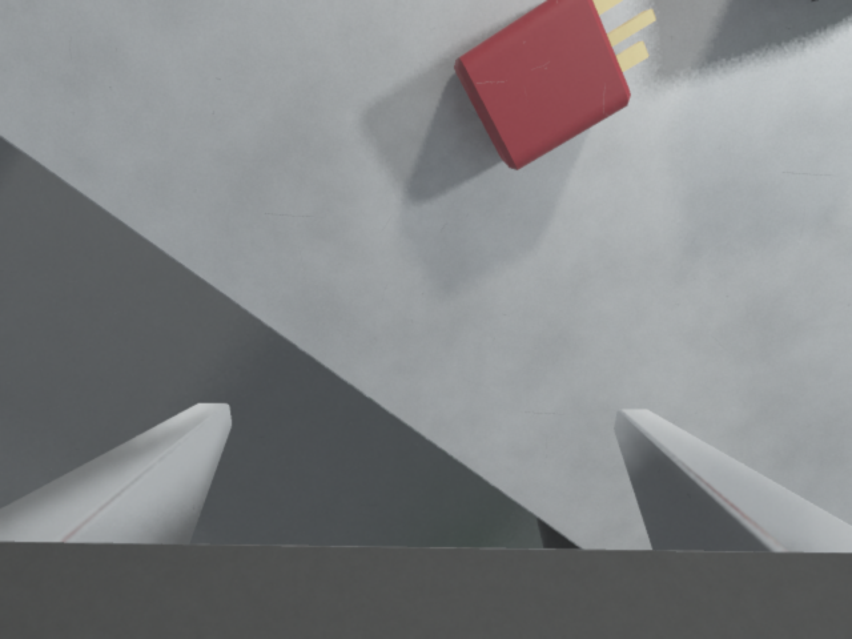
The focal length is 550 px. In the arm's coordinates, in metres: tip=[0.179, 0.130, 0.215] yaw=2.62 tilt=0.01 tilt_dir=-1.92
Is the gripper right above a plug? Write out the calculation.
Plug: at (550, 76)
Spot straight below the gripper: (426, 243)
Error right in the picture ≈ 0.041 m
Error up in the picture ≈ 0.069 m
Picture right, in the arm's axes = (cos(yaw), sin(yaw)) = (cos(2.62), sin(2.62)) = (-0.867, 0.498)
Picture up, in the arm's axes = (-sin(yaw), cos(yaw)) = (-0.498, -0.867)
Move = error right × picture right + error up × picture up = 0.041 × (-0.867, 0.498) + 0.069 × (-0.498, -0.867) = (-0.070, -0.039) m
Goal = tip + move = (0.179, 0.130) + (-0.070, -0.039) = (0.109, 0.091) m
Length of the move = √((-0.070)² + (-0.039)²) = 0.080 m
Lined up (within 0.02 m)? 0.080 ≥ 0.02, so no
